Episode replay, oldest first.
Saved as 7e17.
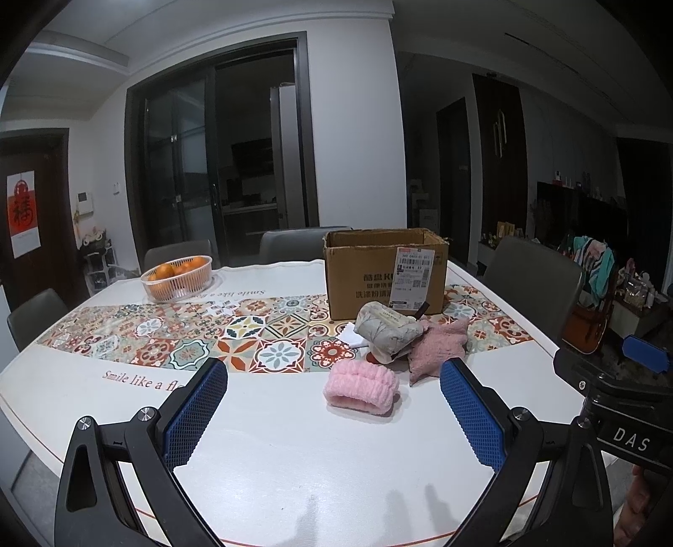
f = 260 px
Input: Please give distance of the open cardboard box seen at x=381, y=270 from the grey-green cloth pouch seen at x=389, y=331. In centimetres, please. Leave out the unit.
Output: 16.3
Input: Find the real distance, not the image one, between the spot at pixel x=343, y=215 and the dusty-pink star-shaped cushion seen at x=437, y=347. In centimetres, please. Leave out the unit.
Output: 144.2
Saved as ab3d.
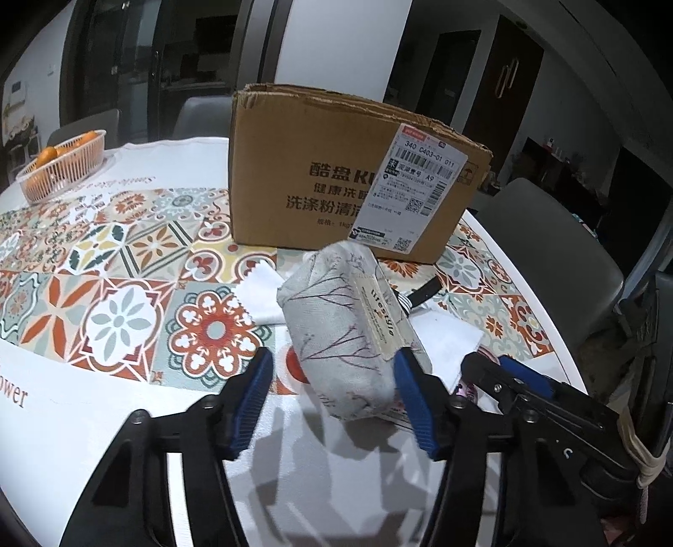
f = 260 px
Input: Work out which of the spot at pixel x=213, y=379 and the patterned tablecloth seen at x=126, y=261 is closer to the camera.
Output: spot at pixel x=213, y=379
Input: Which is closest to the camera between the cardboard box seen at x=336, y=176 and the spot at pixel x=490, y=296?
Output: cardboard box seen at x=336, y=176
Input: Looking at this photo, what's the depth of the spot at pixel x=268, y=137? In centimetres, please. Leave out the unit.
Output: 17.3
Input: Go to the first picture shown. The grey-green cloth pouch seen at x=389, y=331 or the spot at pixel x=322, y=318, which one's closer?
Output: grey-green cloth pouch seen at x=389, y=331
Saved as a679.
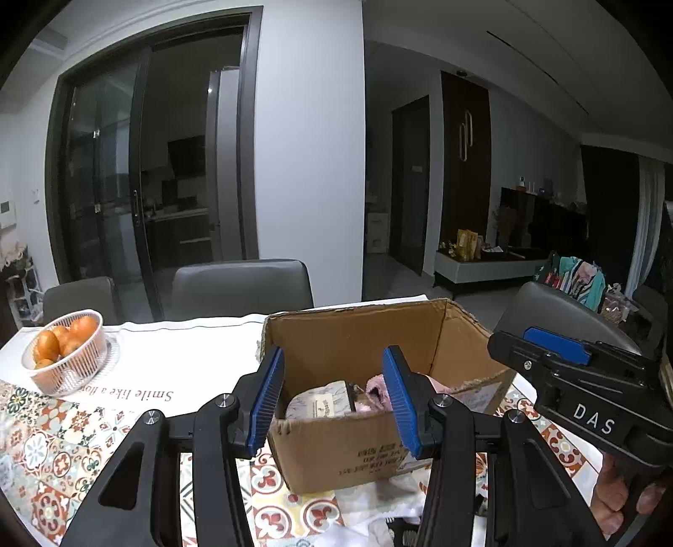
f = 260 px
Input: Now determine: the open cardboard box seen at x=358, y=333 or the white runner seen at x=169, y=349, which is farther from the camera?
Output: white runner
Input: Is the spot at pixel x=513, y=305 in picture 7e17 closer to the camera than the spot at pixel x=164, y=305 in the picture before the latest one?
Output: No
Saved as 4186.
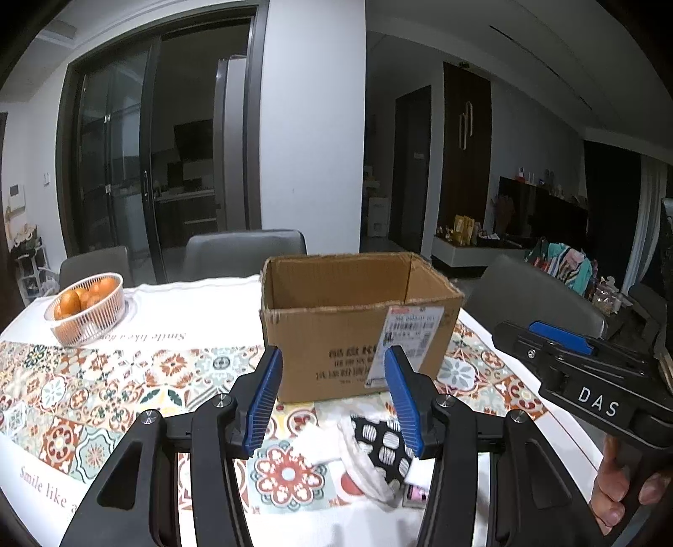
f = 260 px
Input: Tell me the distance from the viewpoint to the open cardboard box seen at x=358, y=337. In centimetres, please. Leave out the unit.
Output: 27.8
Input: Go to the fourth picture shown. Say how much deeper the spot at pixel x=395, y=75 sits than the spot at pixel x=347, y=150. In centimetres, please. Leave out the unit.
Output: 116.2
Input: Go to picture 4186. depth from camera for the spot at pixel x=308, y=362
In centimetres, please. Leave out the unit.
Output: 28.4
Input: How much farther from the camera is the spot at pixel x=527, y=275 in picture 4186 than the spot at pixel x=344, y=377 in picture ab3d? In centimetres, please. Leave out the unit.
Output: 36.0
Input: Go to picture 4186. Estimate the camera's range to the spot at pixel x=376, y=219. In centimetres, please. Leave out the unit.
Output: 362.1
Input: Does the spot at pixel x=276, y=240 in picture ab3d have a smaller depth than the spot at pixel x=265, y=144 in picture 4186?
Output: Yes
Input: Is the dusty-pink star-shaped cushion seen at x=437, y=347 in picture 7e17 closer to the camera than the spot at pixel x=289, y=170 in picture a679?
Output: Yes
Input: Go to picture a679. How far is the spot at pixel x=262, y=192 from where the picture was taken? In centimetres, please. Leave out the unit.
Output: 124.7
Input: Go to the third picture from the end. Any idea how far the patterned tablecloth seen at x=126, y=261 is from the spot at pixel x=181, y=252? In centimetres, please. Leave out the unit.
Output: 6.5
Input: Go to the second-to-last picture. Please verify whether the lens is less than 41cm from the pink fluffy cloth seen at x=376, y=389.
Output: Yes
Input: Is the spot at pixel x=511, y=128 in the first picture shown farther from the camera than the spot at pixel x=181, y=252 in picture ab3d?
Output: Yes
